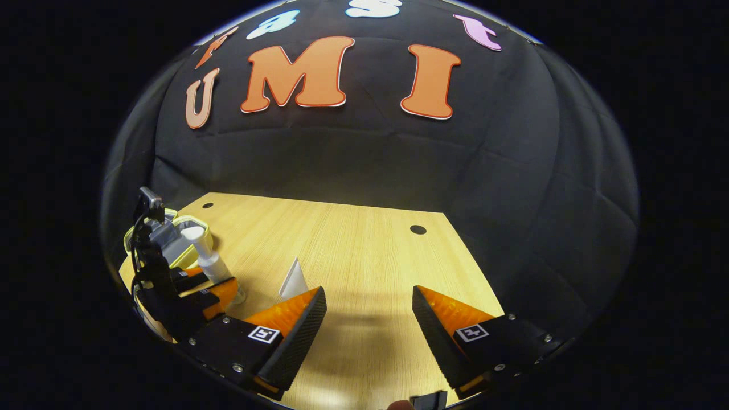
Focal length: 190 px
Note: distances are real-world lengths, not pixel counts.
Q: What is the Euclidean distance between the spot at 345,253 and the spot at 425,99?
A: 52.4 cm
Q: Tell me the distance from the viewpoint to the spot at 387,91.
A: 40.2 cm
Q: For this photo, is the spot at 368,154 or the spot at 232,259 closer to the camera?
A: The spot at 232,259
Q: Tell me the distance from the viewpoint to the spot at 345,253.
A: 43.5 cm
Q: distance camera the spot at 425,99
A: 41.1 cm
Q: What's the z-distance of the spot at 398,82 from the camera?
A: 38.2 cm
